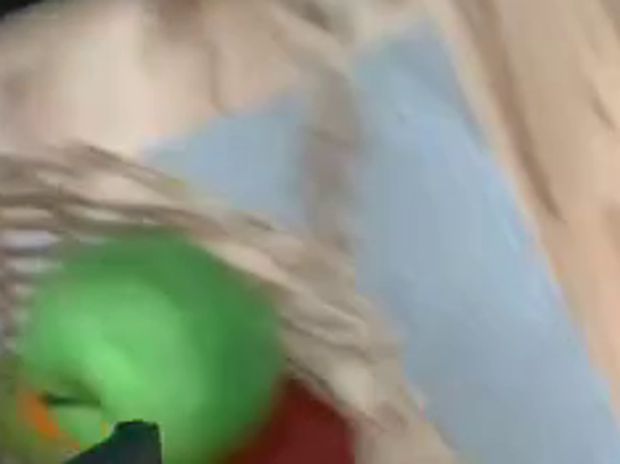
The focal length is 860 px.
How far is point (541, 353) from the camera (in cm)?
38.9
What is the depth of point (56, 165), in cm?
23.2
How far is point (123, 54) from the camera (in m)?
0.51
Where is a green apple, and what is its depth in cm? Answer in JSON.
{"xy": [147, 343], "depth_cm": 24.9}
